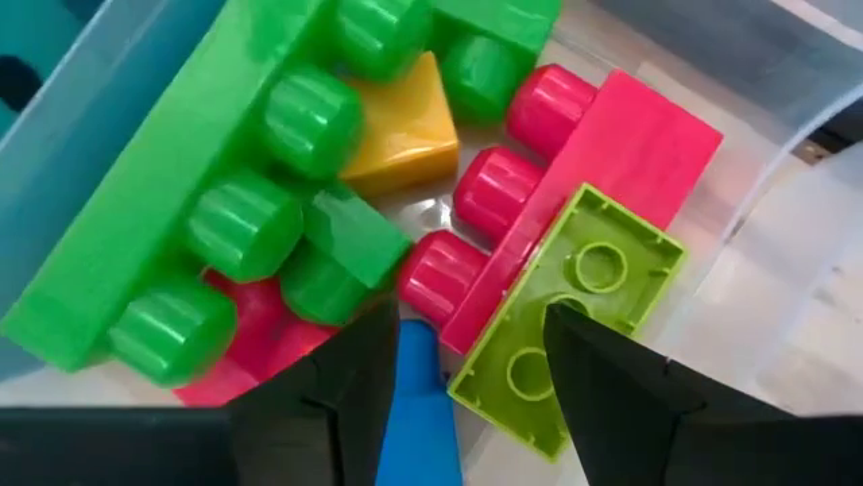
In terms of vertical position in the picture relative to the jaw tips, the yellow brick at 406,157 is further up.
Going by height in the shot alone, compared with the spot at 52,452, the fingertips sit higher.
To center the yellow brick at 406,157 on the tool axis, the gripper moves 18 mm to the left and 34 mm up.
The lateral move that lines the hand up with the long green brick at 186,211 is 67 mm to the left.
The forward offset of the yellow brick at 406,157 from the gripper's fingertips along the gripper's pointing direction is 33 mm.
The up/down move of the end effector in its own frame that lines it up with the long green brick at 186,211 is 27 mm up.
